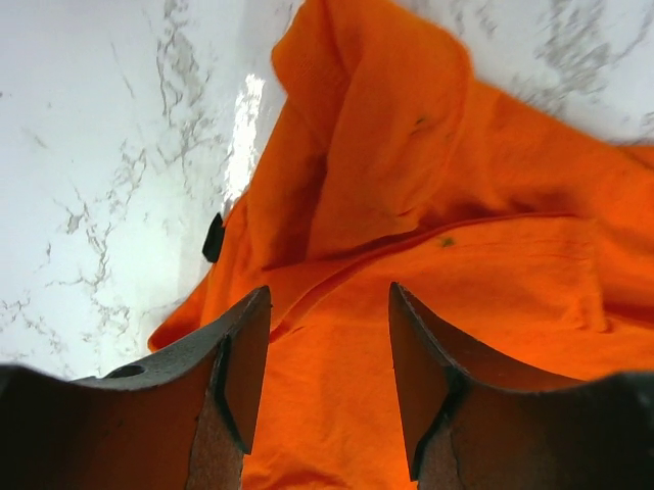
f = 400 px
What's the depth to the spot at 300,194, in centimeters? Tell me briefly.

16.6 cm from the camera.

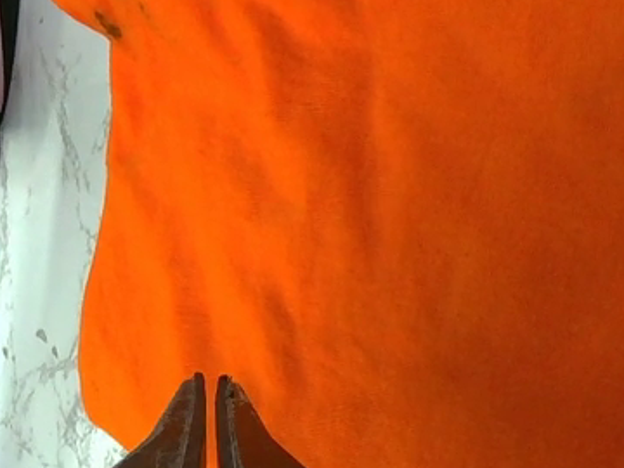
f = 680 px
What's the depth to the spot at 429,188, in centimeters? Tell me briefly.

17.2 cm from the camera.

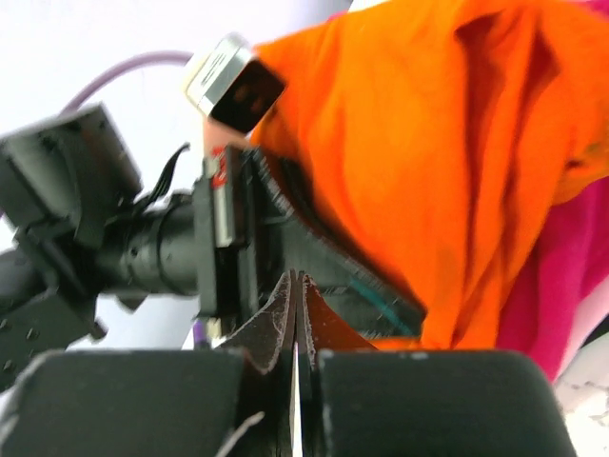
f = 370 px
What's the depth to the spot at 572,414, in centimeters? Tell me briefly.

16.9 cm from the camera.

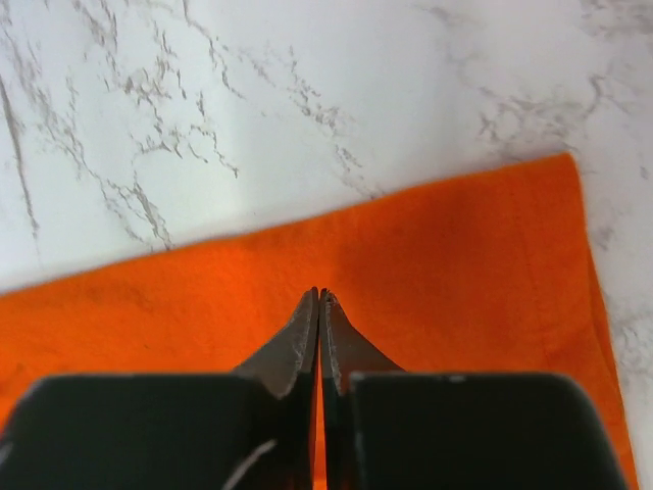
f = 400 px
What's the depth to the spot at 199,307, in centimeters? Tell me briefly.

18.8 cm from the camera.

